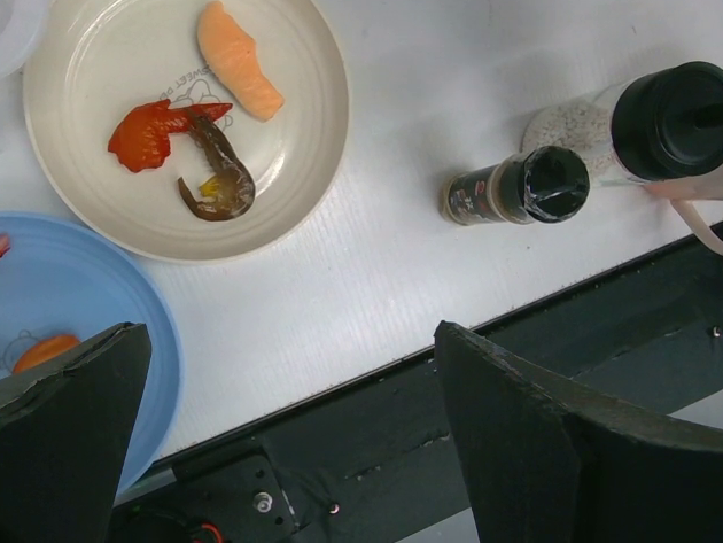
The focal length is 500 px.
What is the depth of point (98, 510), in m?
0.112
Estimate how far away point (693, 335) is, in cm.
41.1
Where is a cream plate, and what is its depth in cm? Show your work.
Location: (117, 60)
Opposite edges: (28, 126), (347, 126)
Span in the image = 347 - 28 = 319 px
Physical span ≈ 19.5 cm
Depth = focal length · physical span / span in the image = 500 · 19.5 / 319 = 30.6 cm
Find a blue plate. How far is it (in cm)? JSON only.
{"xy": [67, 285], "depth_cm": 32.3}
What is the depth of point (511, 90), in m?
0.364
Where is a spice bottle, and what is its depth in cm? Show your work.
Location: (529, 189)
Opposite edges: (506, 159), (522, 224)
Span in the image = √((522 - 506)² + (224 - 159)²) = 67 px
Physical span ≈ 3.8 cm
Depth = focal length · physical span / span in the image = 500 · 3.8 / 67 = 28.4 cm
